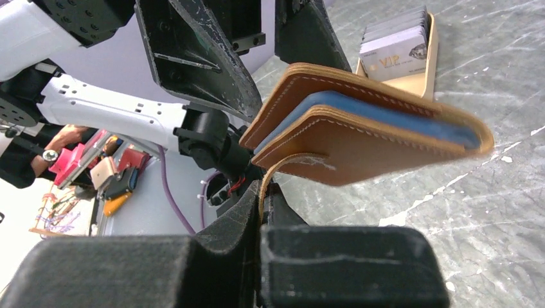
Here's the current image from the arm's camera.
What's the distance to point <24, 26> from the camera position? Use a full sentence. The distance from the camera to point <24, 26> is 27.3 centimetres.
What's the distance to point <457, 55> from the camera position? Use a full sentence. The distance from the camera to point <457, 55> is 37.9 centimetres.
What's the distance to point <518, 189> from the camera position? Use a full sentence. The distance from the camera to point <518, 189> is 26.7 centimetres.
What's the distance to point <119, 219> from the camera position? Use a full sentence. The distance from the camera to point <119, 219> is 75.3 centimetres.
